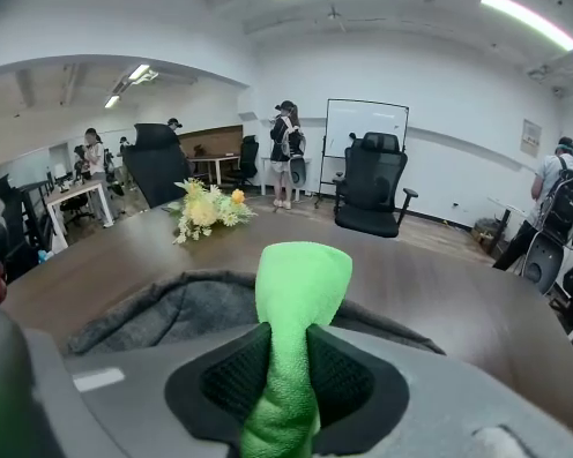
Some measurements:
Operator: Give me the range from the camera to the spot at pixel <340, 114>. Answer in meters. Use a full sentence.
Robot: The spot at pixel <340, 114> has a depth from the camera of 2.28 m.
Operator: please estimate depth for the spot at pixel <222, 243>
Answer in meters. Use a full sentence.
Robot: The estimated depth of the spot at pixel <222, 243> from the camera is 0.35 m.
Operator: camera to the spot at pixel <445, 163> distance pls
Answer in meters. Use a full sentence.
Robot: The distance from the camera to the spot at pixel <445, 163> is 2.06 m.
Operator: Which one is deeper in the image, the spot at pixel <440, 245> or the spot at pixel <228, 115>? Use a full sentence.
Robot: Between the spot at pixel <228, 115> and the spot at pixel <440, 245>, the greater distance from the camera belongs to the spot at pixel <228, 115>.
